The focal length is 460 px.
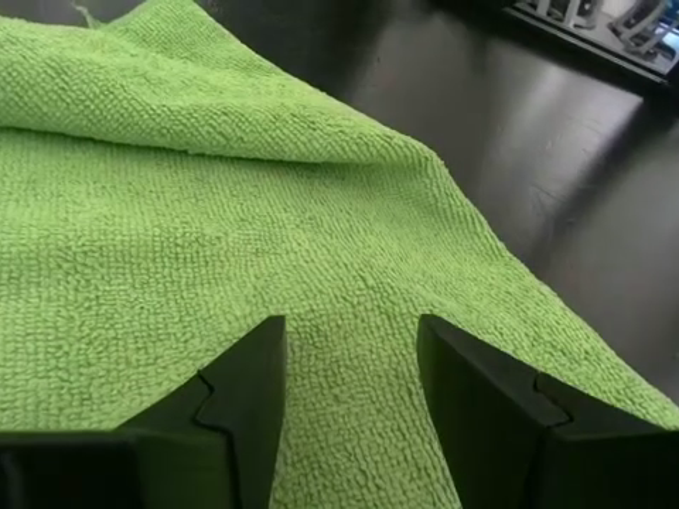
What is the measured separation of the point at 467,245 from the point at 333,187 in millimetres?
55

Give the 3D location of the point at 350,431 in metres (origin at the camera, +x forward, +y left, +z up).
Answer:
(0.118, -0.003, -0.046)

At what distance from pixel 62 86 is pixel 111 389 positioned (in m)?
0.10

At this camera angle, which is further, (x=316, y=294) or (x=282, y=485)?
(x=316, y=294)

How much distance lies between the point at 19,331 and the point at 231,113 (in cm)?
9.6

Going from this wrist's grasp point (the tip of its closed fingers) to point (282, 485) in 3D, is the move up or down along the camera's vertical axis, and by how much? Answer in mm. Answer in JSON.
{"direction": "down", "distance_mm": 34}

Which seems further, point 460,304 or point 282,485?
point 460,304

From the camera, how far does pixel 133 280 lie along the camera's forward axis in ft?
0.42

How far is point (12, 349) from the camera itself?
0.11m

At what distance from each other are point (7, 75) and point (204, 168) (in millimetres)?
67

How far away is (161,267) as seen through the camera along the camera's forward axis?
13.2 cm

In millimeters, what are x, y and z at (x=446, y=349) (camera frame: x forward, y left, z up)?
(89, -20, -18)

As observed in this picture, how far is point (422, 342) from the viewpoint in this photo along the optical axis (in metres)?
0.11

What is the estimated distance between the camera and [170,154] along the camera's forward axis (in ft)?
0.54

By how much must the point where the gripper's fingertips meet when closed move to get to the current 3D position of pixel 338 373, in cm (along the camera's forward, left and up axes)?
(1.6, 0.4, -1.3)

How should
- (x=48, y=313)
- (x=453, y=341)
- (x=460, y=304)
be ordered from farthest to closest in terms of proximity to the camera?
1. (x=460, y=304)
2. (x=48, y=313)
3. (x=453, y=341)

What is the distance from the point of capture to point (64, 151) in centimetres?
15.2

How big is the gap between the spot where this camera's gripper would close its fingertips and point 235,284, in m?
0.04

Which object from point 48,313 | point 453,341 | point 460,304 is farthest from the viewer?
point 460,304

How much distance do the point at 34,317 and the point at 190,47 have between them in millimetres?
135

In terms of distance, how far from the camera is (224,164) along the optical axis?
6.64 inches

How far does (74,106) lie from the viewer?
14.6 centimetres

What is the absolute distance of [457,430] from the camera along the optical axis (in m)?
0.09

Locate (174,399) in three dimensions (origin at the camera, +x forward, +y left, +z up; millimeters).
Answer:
(65, 24, -21)

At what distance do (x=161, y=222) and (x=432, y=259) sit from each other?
0.302 ft

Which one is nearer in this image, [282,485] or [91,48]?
[282,485]

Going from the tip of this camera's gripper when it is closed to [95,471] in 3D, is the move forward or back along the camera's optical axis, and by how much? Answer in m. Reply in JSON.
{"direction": "back", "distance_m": 0.075}
